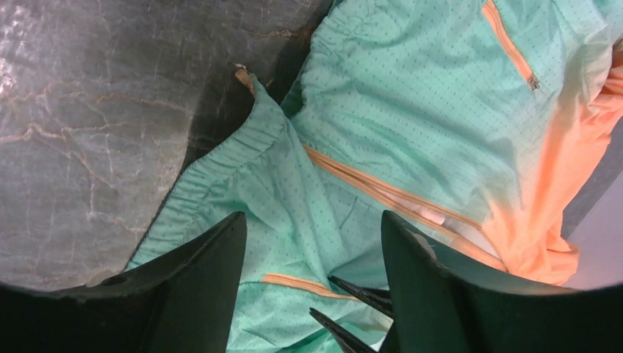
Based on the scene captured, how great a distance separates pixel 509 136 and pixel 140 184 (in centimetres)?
36.5

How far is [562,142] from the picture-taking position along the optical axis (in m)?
0.407

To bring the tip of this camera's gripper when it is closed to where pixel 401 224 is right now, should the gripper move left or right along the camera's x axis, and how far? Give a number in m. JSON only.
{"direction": "right", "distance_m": 0.035}

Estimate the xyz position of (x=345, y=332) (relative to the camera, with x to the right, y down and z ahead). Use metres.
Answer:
(0.021, 0.112, 0.229)

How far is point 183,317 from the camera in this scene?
7.9 centimetres

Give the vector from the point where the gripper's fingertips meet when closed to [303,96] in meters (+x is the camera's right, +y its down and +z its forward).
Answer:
(-0.006, -0.066, 0.036)

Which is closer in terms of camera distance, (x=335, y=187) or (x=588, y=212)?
(x=335, y=187)

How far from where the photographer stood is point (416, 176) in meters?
0.302

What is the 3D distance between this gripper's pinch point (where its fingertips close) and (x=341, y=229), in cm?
12.7

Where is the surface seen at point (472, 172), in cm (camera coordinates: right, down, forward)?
(16.6, -0.5, 33.6)

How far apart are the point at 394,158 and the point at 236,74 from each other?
0.489 feet

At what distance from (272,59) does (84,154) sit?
0.114 metres

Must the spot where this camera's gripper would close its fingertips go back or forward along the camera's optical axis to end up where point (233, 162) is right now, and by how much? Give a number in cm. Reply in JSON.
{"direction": "forward", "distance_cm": 3.8}

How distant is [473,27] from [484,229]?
0.951ft

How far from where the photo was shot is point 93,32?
142 millimetres

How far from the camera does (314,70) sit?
0.599ft

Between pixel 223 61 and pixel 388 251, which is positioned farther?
pixel 223 61

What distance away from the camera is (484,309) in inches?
2.29

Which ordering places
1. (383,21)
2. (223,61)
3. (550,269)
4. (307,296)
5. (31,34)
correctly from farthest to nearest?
(550,269) > (307,296) > (383,21) > (223,61) > (31,34)

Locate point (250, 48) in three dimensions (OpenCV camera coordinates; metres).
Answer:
(-0.038, -0.073, 0.180)

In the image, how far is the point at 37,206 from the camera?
162 mm

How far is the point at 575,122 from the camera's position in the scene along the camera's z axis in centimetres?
38.2

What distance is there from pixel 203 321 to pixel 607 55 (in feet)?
1.483

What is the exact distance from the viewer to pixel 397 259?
12.0 centimetres

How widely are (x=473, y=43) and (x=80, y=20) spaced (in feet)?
0.868

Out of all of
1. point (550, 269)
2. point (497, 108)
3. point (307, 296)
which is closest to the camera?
point (307, 296)

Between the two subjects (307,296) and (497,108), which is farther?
(497,108)
